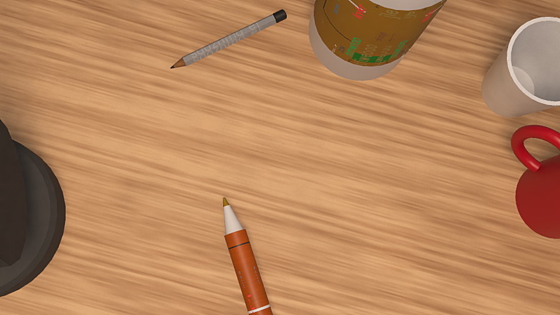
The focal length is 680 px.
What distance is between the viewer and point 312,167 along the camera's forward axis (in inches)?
22.33

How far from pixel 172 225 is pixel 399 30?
0.236m

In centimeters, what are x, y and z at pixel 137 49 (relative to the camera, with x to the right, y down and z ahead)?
(-12.0, -9.1, 57.5)

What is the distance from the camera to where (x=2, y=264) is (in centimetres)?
41.6

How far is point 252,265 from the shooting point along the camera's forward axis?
20.99 inches

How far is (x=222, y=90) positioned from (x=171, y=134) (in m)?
0.056

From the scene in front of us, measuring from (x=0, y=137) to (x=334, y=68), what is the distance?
0.269 meters

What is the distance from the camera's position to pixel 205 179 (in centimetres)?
55.9

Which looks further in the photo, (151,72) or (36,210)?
(151,72)

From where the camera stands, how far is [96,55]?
572 millimetres

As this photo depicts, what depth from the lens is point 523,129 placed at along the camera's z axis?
0.515 meters

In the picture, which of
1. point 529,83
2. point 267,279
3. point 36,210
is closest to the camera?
point 36,210

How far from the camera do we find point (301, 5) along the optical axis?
592 millimetres

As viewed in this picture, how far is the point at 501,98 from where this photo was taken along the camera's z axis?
1.796 ft

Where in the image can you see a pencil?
(231, 39)

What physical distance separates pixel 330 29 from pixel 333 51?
0.032 metres

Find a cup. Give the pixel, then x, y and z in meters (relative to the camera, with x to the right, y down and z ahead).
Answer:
(528, 69), at (0.213, -0.075, 0.585)

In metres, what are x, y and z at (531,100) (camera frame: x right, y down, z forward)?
(0.188, -0.042, 0.509)

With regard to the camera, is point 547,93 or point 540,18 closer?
point 540,18
